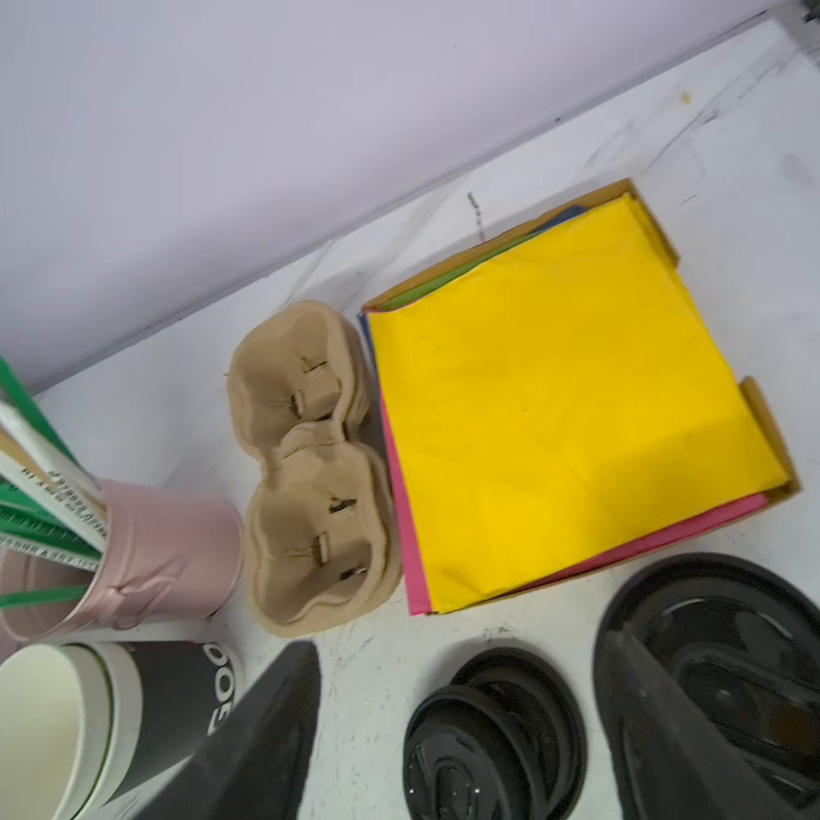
Would a gripper nudging the pink holder @ (173, 556) straight to the image's closest side edge push it left or right?
(A) left
(B) right
=> A
Would the black lid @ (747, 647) be cut away before the middle if you cropped the photo bit by bit from its left side?
(A) no
(B) yes
=> A
Which direction, left or right, would you tug the pink holder @ (173, 556) to get it farther from the middle of the image?
(A) right
(B) left
=> B
Suppose a robot drags the black lid a little to the right. Relative to the image, is that away from the centre or toward the centre?
(A) toward the centre
(B) away from the centre
=> B
